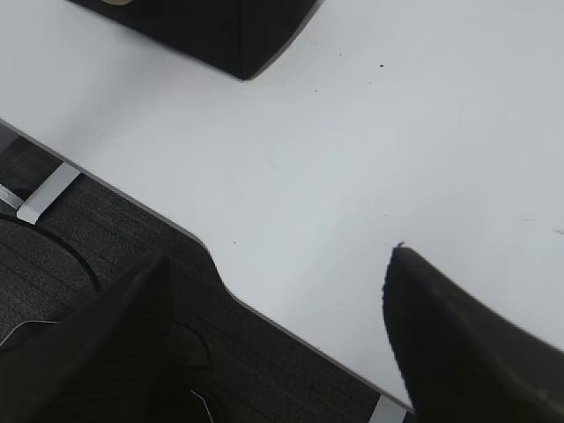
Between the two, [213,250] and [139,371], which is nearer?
[139,371]

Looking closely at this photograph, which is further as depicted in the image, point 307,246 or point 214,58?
point 214,58

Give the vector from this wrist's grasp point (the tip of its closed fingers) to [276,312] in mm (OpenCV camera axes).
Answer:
(-4, 61, 199)

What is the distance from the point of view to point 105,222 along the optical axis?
118.7 cm

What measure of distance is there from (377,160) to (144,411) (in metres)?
0.313

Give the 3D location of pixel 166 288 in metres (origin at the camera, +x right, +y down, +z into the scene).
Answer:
(-0.031, 0.024, 0.114)

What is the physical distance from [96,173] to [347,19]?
0.298 metres

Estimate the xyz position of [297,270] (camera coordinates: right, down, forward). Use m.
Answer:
(0.010, 0.058, 0.334)

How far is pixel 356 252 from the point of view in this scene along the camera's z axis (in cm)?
34.0

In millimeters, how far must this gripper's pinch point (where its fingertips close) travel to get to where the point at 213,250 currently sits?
229

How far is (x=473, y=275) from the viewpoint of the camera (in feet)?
1.079

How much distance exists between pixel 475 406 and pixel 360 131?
0.338 m

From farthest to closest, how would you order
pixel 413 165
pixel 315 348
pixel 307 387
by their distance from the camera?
pixel 307 387 > pixel 413 165 > pixel 315 348

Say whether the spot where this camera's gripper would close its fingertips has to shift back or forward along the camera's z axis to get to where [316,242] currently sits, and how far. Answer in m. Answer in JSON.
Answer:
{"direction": "forward", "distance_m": 0.224}

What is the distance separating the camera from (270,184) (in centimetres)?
37.1

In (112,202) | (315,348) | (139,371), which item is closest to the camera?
(139,371)

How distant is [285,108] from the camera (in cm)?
40.9

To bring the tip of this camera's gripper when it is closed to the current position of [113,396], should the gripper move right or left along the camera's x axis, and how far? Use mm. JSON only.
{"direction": "left", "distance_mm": 31}

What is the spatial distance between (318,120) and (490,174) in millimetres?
156

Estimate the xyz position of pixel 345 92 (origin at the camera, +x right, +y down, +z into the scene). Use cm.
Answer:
(6.0, -9.9, 41.7)

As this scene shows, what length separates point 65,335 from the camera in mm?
79

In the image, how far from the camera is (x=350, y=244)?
0.344 m

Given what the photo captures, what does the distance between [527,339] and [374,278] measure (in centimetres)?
25.8

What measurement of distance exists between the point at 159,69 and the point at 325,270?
263 mm

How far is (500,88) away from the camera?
1.361ft

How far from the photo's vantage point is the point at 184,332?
1.056 metres

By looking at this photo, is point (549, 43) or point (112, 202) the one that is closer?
point (549, 43)
